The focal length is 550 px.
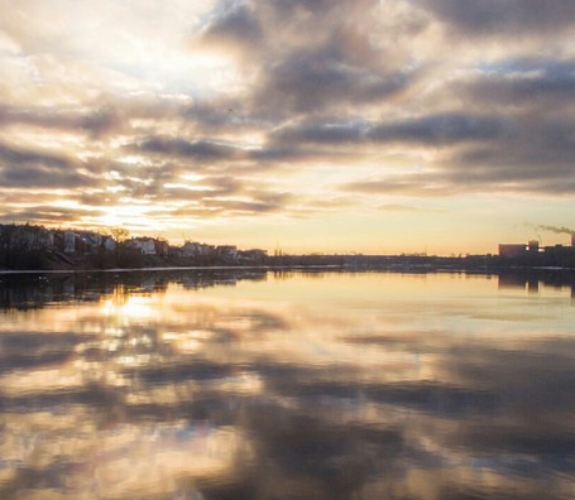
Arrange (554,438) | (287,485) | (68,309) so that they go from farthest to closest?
(68,309) → (554,438) → (287,485)

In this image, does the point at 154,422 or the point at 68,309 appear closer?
the point at 154,422

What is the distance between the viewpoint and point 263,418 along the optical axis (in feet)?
52.2

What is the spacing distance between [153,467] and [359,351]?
51.8ft

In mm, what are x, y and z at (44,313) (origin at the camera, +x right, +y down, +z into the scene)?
(-18897, 5000, 41599)

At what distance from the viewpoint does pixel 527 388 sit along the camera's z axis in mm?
20118

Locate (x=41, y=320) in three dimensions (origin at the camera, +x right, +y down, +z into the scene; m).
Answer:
(-17.28, 4.94, 37.43)

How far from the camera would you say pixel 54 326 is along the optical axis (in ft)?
113

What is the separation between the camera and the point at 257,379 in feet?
67.9

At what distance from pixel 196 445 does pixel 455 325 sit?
2742 centimetres

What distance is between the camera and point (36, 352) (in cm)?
2507

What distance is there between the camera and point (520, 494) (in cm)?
1143

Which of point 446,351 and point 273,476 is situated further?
point 446,351

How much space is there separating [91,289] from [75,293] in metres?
8.39

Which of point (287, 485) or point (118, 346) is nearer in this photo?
point (287, 485)

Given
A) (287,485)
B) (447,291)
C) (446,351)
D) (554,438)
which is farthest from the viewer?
(447,291)

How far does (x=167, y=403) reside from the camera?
1724 centimetres

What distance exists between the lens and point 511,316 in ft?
144

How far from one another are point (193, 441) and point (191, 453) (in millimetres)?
845

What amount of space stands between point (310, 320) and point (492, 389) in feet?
66.7

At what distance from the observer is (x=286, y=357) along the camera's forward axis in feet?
81.9

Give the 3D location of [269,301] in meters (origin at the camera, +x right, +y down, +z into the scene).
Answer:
(-1.88, 5.39, 57.02)

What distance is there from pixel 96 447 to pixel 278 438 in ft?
15.2
